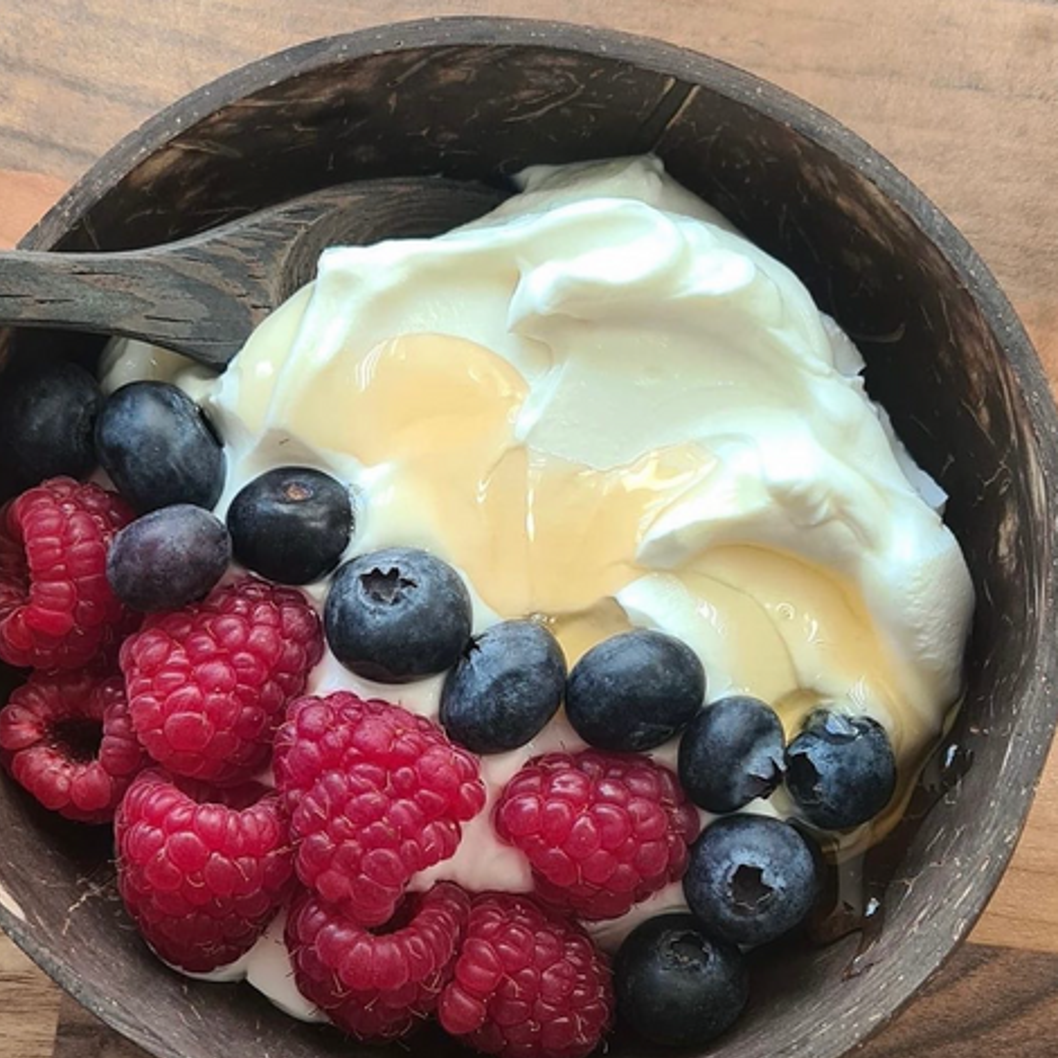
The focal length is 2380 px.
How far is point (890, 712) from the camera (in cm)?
26.6
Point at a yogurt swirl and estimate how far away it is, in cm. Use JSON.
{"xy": [613, 455], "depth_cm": 26.6}
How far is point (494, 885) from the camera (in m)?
0.262
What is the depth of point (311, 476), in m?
0.263
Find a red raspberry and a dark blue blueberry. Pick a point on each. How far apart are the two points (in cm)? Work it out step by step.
Red raspberry: at (370, 798), depth ~ 24.5 cm
Dark blue blueberry: at (397, 615), depth ~ 25.1 cm
Difference in the image plane ~ 1.9 cm
Depth difference = 25.1 - 24.5 = 0.6 cm
Straight-line distance = sqrt(difference in the image plane**2 + depth difference**2) = sqrt(1.9**2 + 0.6**2) = 2.0 cm
